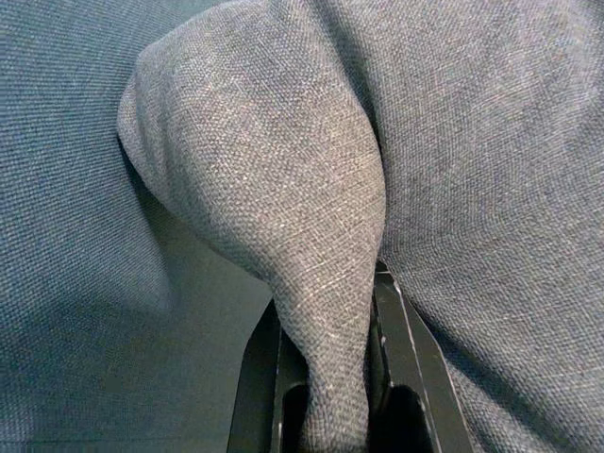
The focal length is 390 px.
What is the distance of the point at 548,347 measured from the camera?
79mm

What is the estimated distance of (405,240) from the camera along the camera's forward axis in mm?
98

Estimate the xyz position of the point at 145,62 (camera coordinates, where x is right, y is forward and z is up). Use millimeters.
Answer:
(-47, 114, 49)

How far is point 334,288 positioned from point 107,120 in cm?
12.0

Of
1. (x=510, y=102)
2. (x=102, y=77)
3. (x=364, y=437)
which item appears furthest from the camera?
(x=102, y=77)

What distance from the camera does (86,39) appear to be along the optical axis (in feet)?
0.485

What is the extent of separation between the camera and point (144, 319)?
169 mm

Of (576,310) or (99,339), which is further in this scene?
(99,339)

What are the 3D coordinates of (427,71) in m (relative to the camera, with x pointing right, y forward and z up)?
(0.029, 0.091, 0.037)

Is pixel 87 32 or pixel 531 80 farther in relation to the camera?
pixel 87 32

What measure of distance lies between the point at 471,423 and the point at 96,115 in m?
0.150

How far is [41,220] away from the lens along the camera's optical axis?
125 millimetres

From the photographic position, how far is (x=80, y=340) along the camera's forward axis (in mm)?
140

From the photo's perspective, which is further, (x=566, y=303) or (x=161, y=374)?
(x=161, y=374)

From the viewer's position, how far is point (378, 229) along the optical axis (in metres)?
0.082

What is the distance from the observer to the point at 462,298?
0.294 feet

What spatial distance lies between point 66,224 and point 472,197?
5.10 inches

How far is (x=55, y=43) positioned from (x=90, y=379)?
12.5 cm

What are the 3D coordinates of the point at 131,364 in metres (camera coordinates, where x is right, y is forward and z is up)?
(-0.076, 0.167, -0.061)

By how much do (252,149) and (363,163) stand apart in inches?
0.92

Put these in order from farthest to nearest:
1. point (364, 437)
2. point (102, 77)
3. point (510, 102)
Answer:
1. point (102, 77)
2. point (510, 102)
3. point (364, 437)

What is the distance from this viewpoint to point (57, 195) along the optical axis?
131mm

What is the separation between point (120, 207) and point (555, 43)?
0.154m
